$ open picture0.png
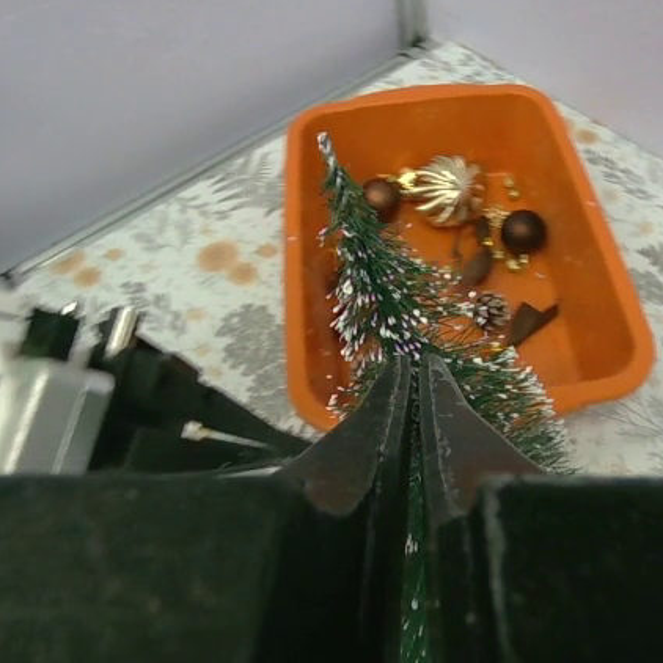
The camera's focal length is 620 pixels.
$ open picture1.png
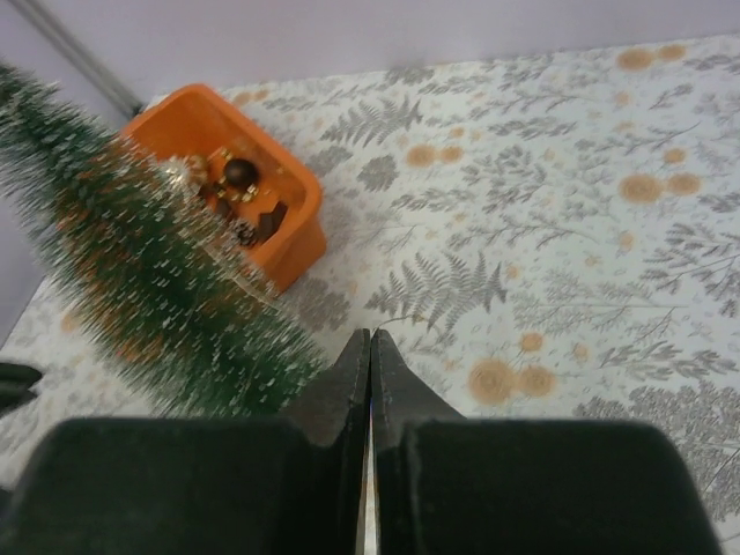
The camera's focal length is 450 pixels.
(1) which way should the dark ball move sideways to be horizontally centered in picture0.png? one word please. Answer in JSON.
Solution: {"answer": "left"}
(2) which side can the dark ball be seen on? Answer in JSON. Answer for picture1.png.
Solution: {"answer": "left"}
